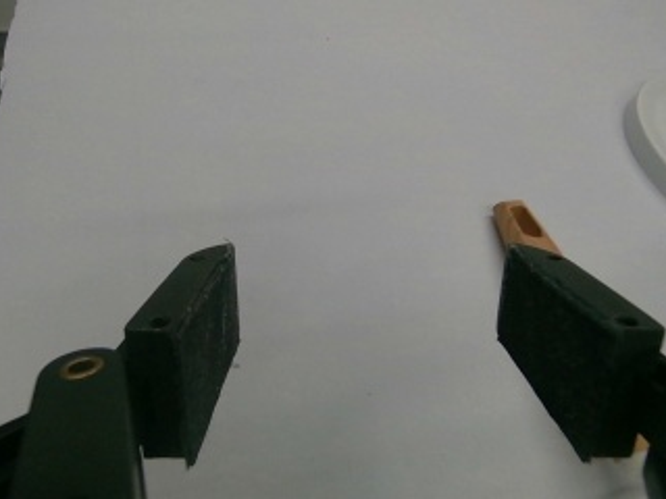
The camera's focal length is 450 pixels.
Range to pixel [319, 323]? ~0.177 meters
what is distance of pixel [446, 71] to the camera ~0.306 meters
What's the z-distance of pixel [604, 175] from the camera? ~0.258 meters
How far away from the viewer does pixel [171, 333] sit? ~0.067 meters
Camera distance of pixel [202, 319]? ~0.079 meters
the depth at pixel [485, 109]? ~0.284 meters
Estimate how far from the lens pixel [652, 252] is. ~0.224 meters
